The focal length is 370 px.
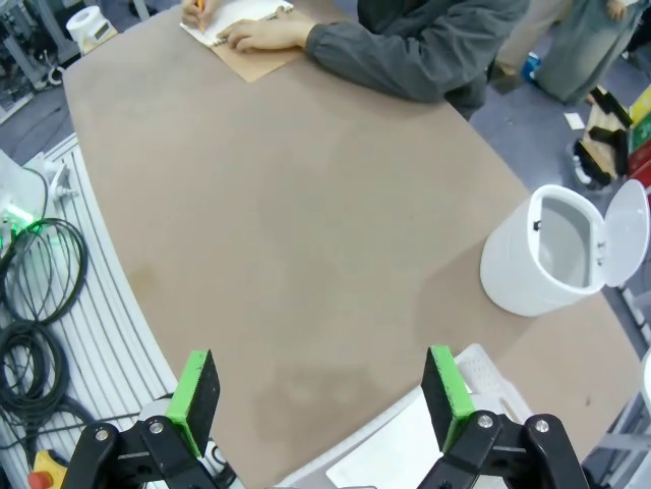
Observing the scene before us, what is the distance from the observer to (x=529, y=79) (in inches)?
72.66

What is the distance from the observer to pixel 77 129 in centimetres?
56.0

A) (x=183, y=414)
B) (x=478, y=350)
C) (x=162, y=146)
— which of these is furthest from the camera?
(x=162, y=146)

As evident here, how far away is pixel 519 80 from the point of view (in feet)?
6.020

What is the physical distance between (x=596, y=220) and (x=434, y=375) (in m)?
0.415

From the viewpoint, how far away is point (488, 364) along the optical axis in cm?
37.9

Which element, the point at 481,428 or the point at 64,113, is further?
the point at 64,113

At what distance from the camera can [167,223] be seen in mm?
504

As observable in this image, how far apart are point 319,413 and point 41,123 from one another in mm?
2329

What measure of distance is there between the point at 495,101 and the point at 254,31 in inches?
64.94

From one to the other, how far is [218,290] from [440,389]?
0.407m

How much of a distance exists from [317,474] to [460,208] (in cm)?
41.8

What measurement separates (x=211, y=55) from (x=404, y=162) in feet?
1.392

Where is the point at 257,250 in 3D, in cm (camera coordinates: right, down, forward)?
(-9.2, -0.6, 49.4)

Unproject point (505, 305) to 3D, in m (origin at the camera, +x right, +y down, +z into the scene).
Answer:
(0.242, 0.068, 0.457)

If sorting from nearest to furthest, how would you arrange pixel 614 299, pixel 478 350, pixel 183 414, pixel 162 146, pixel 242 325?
1. pixel 183 414
2. pixel 478 350
3. pixel 242 325
4. pixel 162 146
5. pixel 614 299

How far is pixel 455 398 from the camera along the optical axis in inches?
3.93

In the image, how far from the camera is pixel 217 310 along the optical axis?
46.6cm

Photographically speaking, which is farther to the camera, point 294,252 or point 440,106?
point 440,106

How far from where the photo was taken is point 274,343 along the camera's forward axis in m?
0.455

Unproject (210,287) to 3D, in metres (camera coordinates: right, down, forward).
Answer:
(-0.154, 0.044, 0.476)

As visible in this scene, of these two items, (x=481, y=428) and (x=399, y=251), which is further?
(x=399, y=251)

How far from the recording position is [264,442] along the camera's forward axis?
41.4 cm
